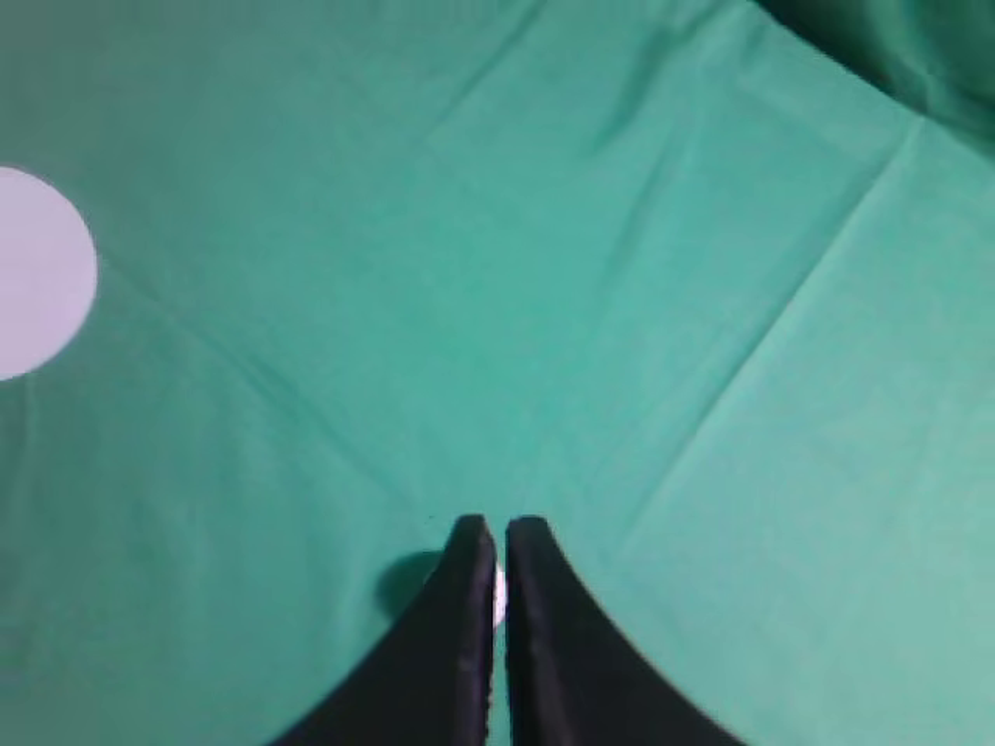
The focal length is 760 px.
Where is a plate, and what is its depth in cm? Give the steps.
Pixel: (34, 278)
Opposite edges: (49, 184), (49, 361)
Span in the image = 361 - 184 = 177 px
True span ≈ 10.4 cm
Depth = focal length * true span / span in the image = 760 * 10.4 / 177 = 44.7 cm
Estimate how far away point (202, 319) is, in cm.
43.0
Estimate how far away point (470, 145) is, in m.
0.46
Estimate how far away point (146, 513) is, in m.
0.40
